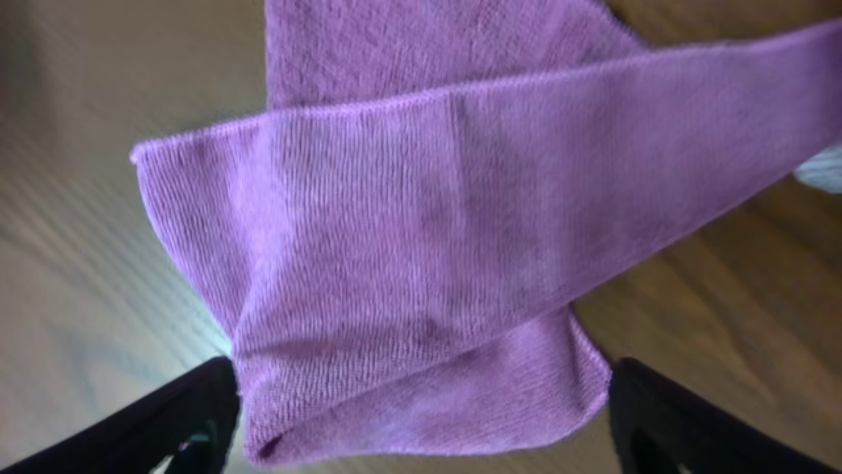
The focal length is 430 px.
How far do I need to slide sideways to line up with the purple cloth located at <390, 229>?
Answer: left 1.2 cm
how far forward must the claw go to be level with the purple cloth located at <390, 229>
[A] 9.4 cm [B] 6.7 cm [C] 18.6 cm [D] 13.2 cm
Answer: [A]
